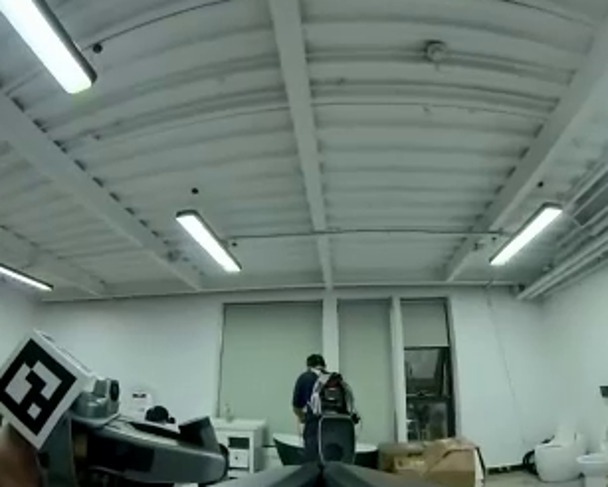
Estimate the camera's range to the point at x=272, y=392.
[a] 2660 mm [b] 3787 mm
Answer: b
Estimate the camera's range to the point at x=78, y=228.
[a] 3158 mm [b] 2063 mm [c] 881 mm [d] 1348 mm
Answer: a
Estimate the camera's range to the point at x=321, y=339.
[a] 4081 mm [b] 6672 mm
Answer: a
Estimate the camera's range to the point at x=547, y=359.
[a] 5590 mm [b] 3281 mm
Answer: b
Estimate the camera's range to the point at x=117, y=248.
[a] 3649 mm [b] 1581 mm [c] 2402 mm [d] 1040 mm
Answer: a
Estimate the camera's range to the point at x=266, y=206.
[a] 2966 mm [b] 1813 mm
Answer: a
